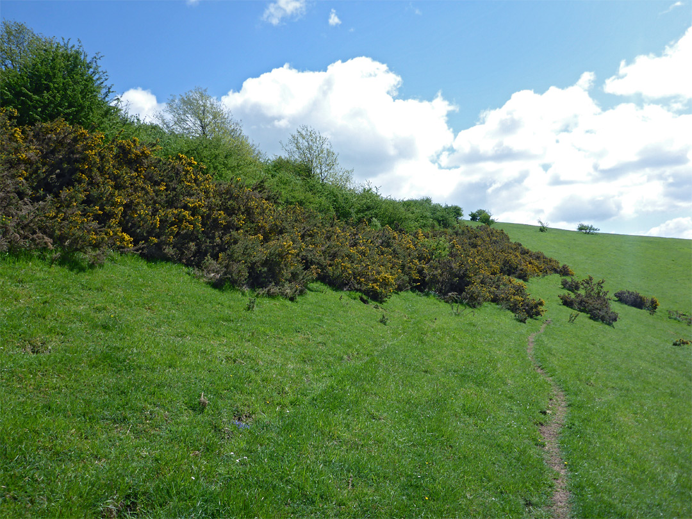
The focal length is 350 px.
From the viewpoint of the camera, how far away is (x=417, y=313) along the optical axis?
19922 millimetres

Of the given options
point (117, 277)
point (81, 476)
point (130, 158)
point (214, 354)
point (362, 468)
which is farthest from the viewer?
point (130, 158)

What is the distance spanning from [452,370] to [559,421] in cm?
333

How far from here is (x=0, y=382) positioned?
5.49 m

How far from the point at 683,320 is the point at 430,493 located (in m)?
43.0

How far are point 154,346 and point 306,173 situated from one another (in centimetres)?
3884

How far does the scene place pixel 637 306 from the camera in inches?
1503

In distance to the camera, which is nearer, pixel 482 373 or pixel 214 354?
pixel 214 354

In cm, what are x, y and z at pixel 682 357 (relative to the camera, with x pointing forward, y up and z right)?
(2266, -632, 2174)

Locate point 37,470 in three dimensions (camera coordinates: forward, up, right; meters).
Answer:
(4.39, -2.65, -3.87)

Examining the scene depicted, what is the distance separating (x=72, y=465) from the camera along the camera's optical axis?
4.61m

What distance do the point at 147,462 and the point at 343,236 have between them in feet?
59.8

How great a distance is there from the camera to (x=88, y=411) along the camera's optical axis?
5543 mm

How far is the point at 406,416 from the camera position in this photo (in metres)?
8.47

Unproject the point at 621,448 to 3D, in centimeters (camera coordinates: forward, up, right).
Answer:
(903, -488, 711)

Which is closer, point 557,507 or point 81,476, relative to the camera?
point 81,476

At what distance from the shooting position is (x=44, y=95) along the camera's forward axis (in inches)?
531

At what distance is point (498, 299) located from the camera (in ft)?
90.8

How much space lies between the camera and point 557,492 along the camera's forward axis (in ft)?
23.5

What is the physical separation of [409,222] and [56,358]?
106 ft

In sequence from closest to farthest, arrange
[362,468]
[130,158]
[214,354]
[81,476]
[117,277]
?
[81,476], [362,468], [214,354], [117,277], [130,158]

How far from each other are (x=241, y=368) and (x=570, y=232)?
85.7m

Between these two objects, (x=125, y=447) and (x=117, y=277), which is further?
(x=117, y=277)
